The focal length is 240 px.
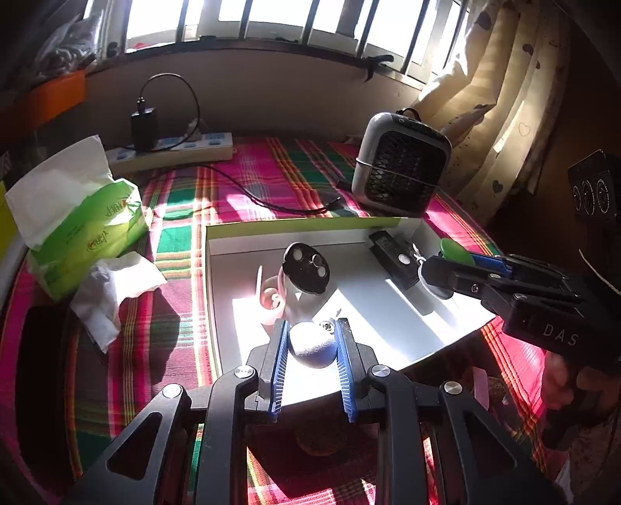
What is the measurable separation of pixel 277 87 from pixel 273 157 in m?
0.206

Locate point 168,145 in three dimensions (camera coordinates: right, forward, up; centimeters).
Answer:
(-23.4, 30.9, 19.7)

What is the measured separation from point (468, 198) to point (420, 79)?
49.6cm

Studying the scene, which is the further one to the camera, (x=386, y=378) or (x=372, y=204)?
(x=372, y=204)

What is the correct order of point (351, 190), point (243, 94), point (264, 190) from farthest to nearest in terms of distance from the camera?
point (243, 94) → point (351, 190) → point (264, 190)

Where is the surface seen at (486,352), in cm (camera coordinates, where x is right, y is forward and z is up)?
(18.9, 19.2, -9.4)

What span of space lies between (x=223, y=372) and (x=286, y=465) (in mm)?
75

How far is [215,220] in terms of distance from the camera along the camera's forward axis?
0.785 feet

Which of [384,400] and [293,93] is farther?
[293,93]

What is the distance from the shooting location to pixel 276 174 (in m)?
0.338

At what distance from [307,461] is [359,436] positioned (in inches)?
1.57

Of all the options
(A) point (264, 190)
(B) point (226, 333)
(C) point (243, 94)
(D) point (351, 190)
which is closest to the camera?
(B) point (226, 333)

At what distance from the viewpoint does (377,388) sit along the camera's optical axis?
0.238ft

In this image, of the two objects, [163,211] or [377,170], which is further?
[377,170]

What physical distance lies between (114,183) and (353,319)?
0.893ft

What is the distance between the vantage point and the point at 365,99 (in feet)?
1.593

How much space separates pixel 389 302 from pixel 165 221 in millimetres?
246

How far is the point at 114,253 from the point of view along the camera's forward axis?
0.168 m

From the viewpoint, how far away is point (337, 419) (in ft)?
0.441

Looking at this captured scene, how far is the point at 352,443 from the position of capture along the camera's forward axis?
0.126 meters

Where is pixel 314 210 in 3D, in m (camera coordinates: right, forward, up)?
(0.005, 0.282, 0.064)

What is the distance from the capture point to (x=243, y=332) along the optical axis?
0.541 ft

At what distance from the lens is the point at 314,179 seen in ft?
1.147
